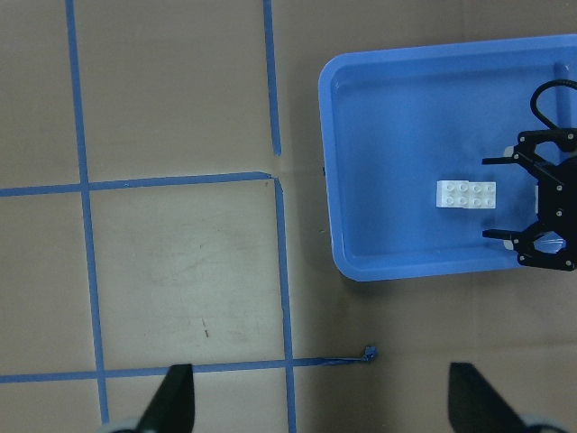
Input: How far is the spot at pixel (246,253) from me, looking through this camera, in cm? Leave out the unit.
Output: 52.5
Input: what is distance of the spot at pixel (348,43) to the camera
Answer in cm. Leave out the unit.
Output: 51.1
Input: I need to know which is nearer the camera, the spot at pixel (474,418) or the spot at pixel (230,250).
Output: spot at pixel (474,418)
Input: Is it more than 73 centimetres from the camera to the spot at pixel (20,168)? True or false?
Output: False.
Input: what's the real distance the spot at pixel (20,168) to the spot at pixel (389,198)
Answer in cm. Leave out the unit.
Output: 46.3
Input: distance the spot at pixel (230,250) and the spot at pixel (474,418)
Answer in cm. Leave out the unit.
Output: 42.2
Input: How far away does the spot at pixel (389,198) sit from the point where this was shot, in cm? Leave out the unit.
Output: 52.0
